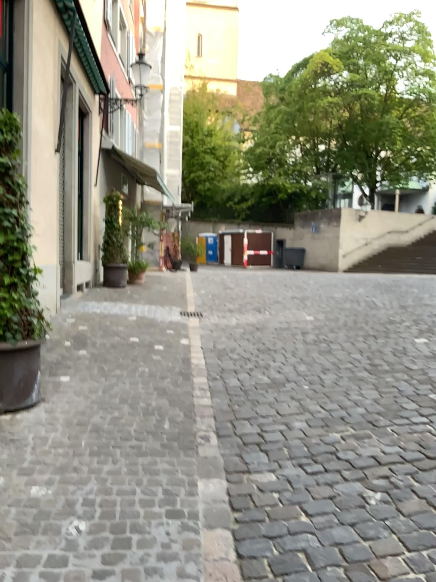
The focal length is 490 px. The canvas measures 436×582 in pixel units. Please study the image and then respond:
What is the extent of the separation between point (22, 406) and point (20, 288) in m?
0.87

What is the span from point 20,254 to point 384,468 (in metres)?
2.89

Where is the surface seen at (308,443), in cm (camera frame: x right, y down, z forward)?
(60, 103, 326)

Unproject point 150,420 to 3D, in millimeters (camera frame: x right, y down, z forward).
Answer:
(-500, 949, 3535)

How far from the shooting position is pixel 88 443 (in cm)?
311

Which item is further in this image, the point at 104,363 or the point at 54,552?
the point at 104,363

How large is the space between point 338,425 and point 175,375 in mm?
1687

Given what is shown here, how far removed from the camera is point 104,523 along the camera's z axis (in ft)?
7.58

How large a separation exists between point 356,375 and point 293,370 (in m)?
0.61

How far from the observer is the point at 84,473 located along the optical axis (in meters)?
2.74

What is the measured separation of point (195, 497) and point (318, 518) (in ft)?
2.09

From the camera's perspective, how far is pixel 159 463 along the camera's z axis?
291 cm

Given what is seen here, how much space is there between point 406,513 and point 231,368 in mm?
2680

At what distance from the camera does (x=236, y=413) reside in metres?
3.79

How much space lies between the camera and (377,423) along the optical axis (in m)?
3.57

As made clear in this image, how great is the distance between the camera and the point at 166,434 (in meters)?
3.33

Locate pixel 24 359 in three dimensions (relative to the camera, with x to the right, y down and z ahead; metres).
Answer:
(-1.43, 0.52, 3.61)

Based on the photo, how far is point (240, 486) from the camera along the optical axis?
2.71m

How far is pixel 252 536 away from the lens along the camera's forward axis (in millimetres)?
2281
